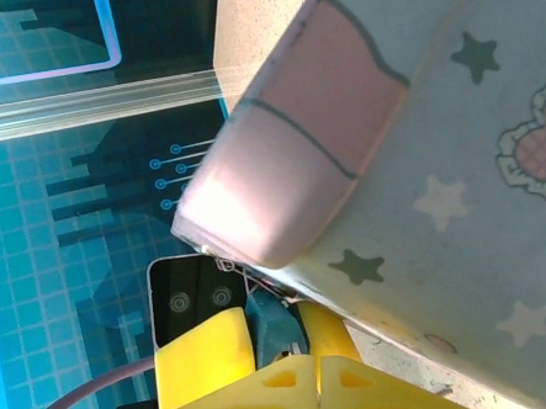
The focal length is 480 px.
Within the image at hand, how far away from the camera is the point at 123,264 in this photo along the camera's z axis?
2.556ft

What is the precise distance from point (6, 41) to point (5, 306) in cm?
37.5

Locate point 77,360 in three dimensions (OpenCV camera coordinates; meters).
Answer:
(-0.286, 0.228, 0.730)

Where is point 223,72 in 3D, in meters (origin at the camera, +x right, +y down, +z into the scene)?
(-0.075, -0.204, 0.750)

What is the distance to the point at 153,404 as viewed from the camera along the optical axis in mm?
181

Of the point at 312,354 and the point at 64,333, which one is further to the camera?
the point at 64,333

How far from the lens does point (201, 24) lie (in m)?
0.737

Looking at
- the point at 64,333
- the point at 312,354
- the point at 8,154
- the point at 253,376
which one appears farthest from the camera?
the point at 8,154

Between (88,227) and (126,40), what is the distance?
295 mm

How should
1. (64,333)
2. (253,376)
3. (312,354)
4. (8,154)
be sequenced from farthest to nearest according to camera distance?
(8,154) → (64,333) → (312,354) → (253,376)

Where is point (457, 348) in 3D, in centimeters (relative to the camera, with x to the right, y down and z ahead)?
(2.4, 1.9, 6.1)

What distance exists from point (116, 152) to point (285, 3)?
19.72 inches

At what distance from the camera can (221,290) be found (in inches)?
8.43

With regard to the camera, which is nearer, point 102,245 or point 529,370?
point 529,370

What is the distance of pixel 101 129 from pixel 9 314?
31.9cm

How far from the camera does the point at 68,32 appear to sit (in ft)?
2.228

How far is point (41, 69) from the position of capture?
2.416 feet

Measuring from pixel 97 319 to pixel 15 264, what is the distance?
15.0cm

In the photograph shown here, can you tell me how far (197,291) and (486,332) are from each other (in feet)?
0.546

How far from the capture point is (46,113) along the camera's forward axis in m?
0.808

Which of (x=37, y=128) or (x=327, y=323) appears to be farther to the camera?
(x=37, y=128)

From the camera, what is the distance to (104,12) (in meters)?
0.662

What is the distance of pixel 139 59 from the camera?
2.555 ft
